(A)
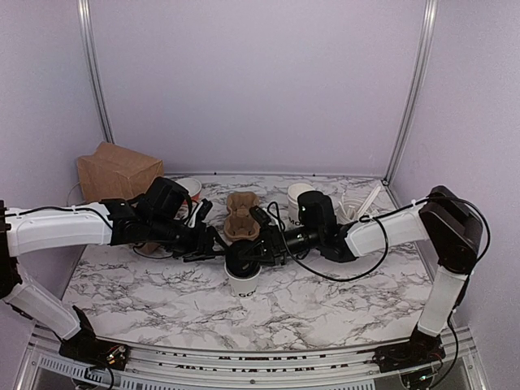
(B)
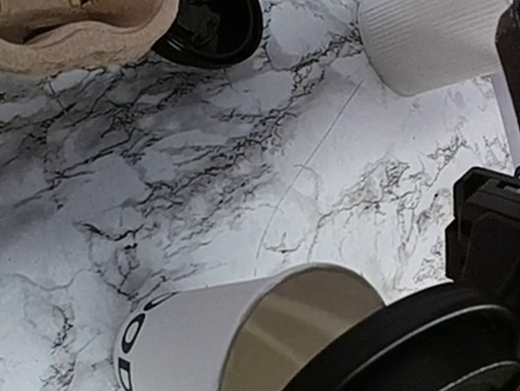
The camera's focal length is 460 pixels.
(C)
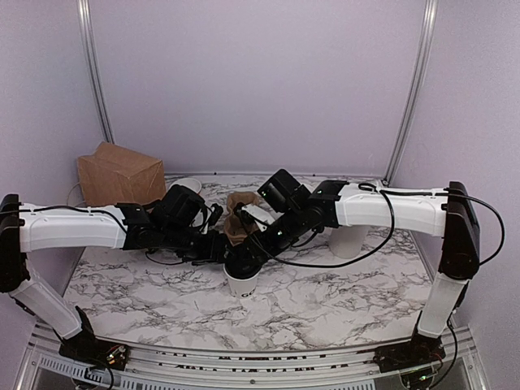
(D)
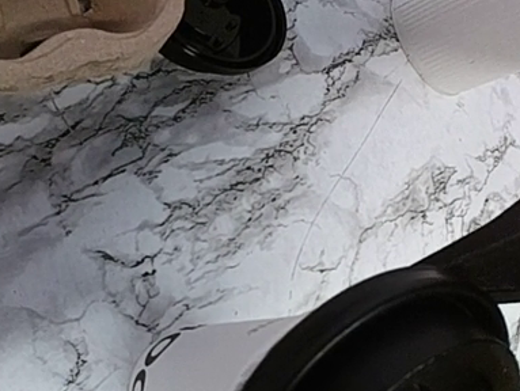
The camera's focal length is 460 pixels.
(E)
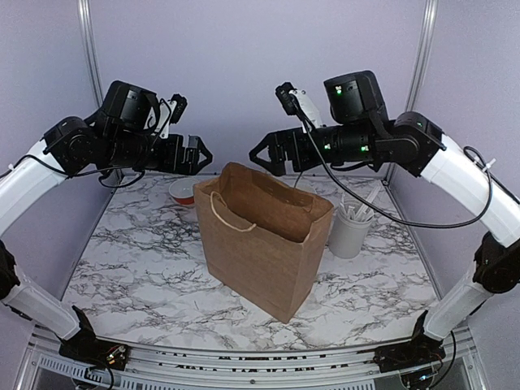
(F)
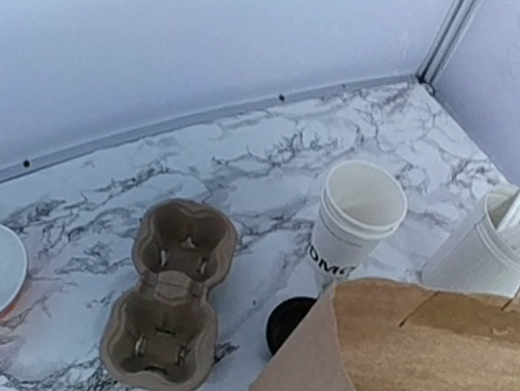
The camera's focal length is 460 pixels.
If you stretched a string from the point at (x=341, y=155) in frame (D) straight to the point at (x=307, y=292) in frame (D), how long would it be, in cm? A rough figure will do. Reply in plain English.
The straight-line distance between the point at (x=341, y=155) in frame (D) and the point at (x=307, y=292) in frame (D) is 9 centimetres.

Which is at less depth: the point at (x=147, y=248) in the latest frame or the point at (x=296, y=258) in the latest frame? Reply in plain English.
Of the point at (x=296, y=258) in the latest frame and the point at (x=147, y=248) in the latest frame, the one nearer the lens is the point at (x=147, y=248) in the latest frame.

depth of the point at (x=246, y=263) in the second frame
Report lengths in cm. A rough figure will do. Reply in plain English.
The scene depth at the point at (x=246, y=263) in the second frame is 26 centimetres.

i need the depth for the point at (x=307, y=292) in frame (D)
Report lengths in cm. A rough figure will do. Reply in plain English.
The z-distance from the camera to the point at (x=307, y=292) in frame (D) is 25 centimetres.

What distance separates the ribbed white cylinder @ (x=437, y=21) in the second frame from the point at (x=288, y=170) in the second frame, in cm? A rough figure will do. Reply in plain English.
From the ribbed white cylinder @ (x=437, y=21) in the second frame to the point at (x=288, y=170) in the second frame it is 17 centimetres.

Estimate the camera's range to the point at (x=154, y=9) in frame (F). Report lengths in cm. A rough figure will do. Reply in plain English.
The camera is separated from the point at (x=154, y=9) in frame (F) by 52 centimetres.

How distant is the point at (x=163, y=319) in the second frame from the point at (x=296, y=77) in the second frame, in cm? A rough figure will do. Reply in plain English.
Measured point to point, the point at (x=296, y=77) in the second frame and the point at (x=163, y=319) in the second frame are 21 centimetres apart.

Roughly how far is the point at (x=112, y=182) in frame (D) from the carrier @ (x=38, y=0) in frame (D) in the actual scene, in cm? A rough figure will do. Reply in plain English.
The point at (x=112, y=182) in frame (D) and the carrier @ (x=38, y=0) in frame (D) sit about 9 centimetres from each other.

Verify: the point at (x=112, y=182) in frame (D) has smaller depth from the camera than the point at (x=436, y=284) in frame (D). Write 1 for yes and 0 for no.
0

